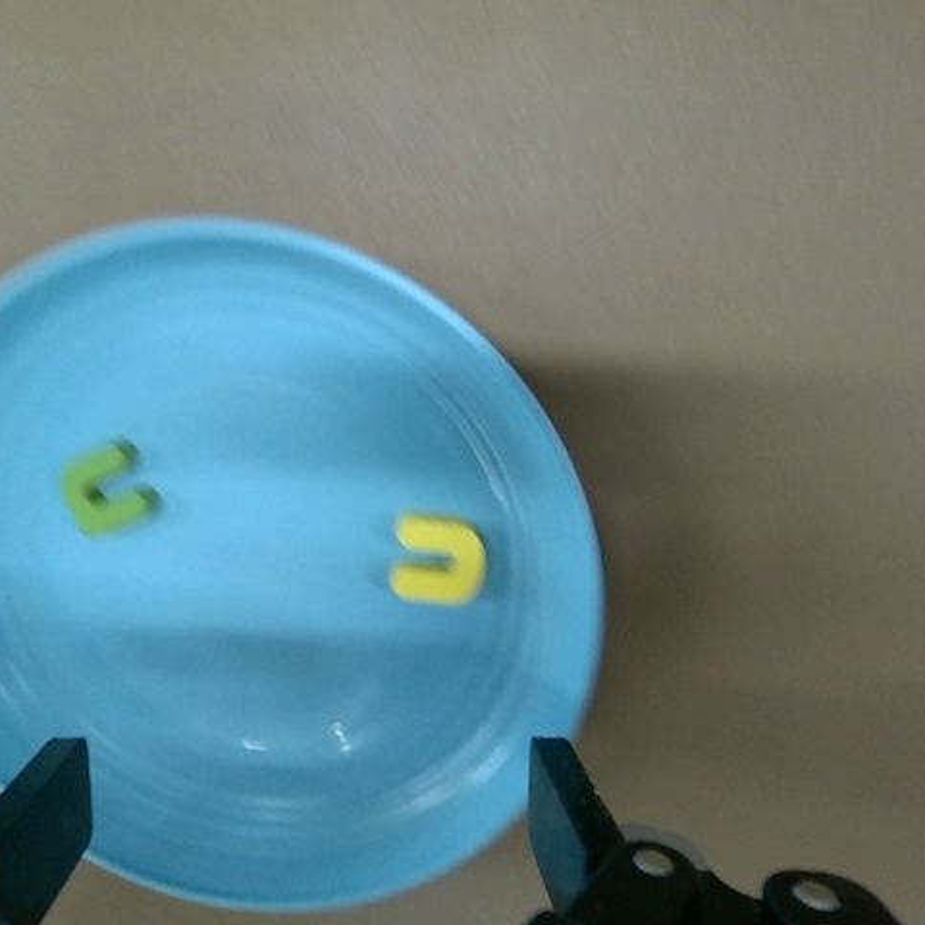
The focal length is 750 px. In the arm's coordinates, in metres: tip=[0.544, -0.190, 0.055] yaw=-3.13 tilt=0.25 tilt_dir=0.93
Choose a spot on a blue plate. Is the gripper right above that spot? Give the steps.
Blue plate: at (234, 519)
Going straight down, the gripper lands at: (352, 631)
Gap right in the image ≈ -0.034 m
Gap up in the image ≈ 0.032 m
Image right, in the arm's axes = (cos(yaw), sin(yaw)) = (cos(-3.13), sin(-3.13)) = (-1.000, -0.012)
Image up, in the arm's axes = (-sin(yaw), cos(yaw)) = (0.012, -1.000)
Move = gap right * image right + gap up * image up = -0.034 * (-1.000, -0.012) + 0.032 * (0.012, -1.000) = (0.034, -0.032) m
Target = tip + move = (0.544, -0.190) + (0.034, -0.032) = (0.578, -0.222) m
Length of the move = sqrt(0.034^2 + (-0.032)^2) = 0.047 m
Lined up (within 0.02 m)? 0.047 >= 0.02, so no
